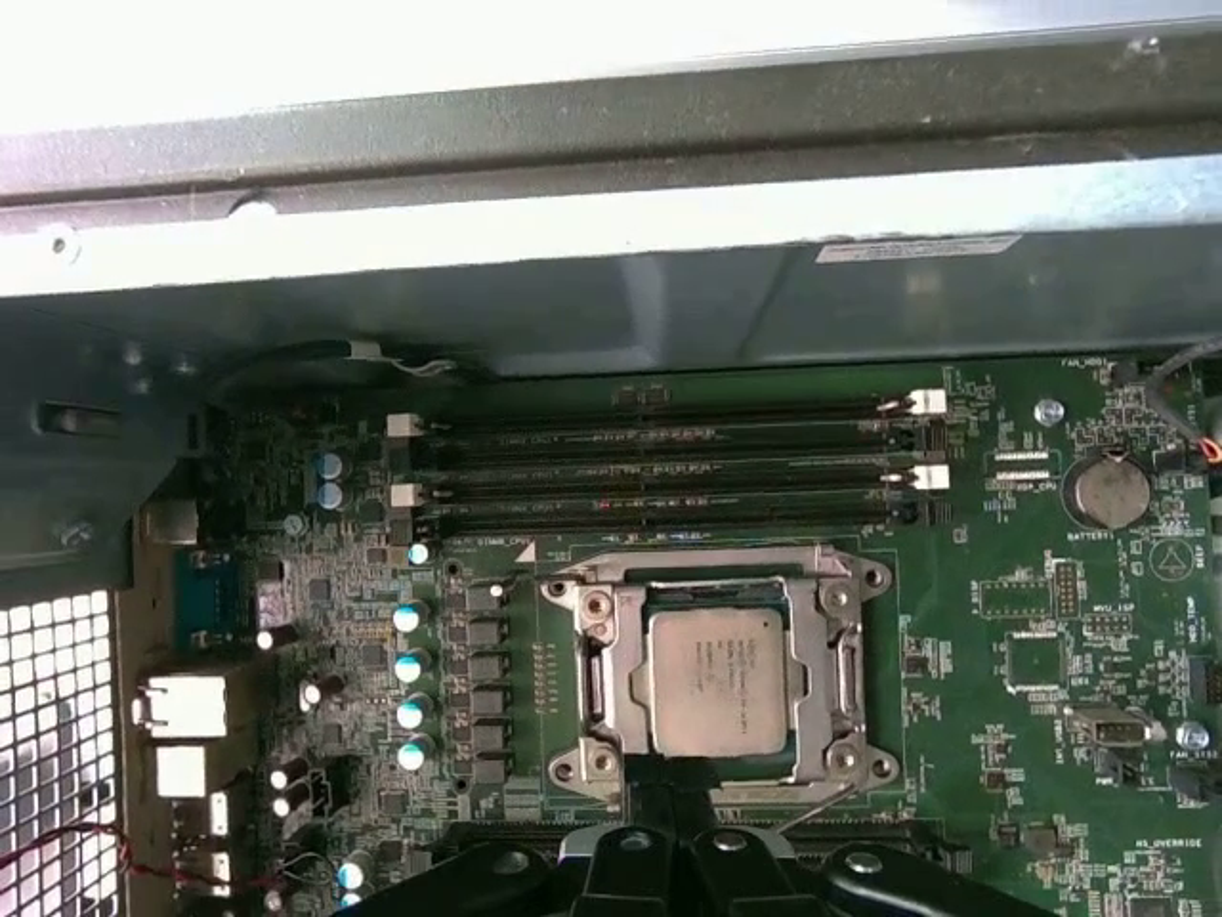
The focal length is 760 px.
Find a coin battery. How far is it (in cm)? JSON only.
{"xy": [1108, 493], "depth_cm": 21.1}
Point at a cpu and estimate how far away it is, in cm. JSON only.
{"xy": [718, 684], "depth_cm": 21.6}
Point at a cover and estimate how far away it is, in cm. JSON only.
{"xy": [615, 692], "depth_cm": 21.9}
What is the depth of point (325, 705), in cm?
23.4
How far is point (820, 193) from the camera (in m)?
0.078
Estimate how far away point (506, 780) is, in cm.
22.6
